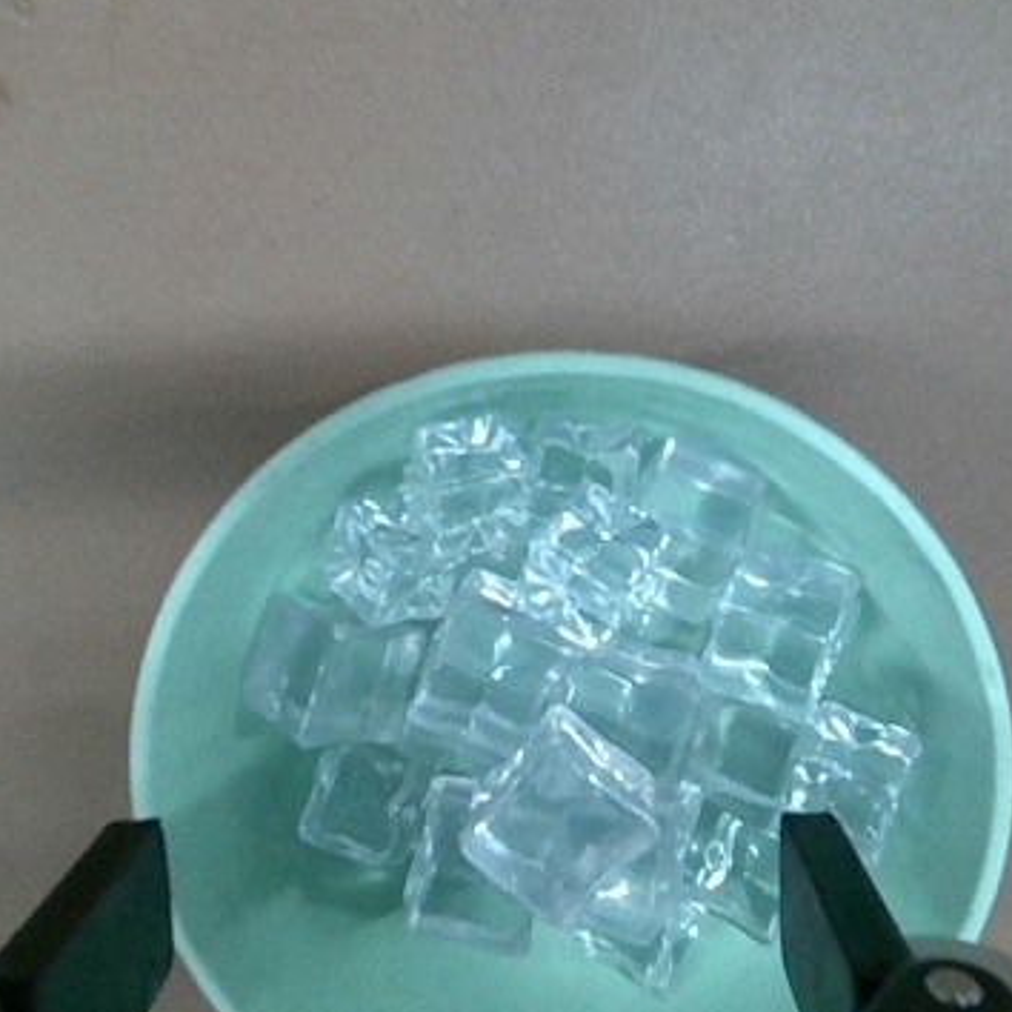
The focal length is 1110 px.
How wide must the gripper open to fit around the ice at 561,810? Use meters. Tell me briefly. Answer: Something like 0.03 m.
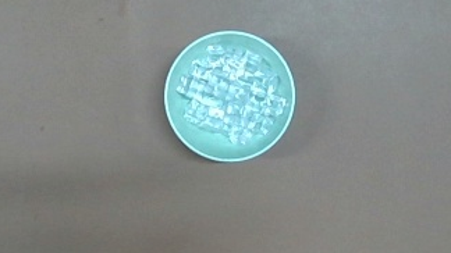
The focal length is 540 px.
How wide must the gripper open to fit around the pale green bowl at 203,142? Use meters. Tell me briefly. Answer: Something like 0.14 m.
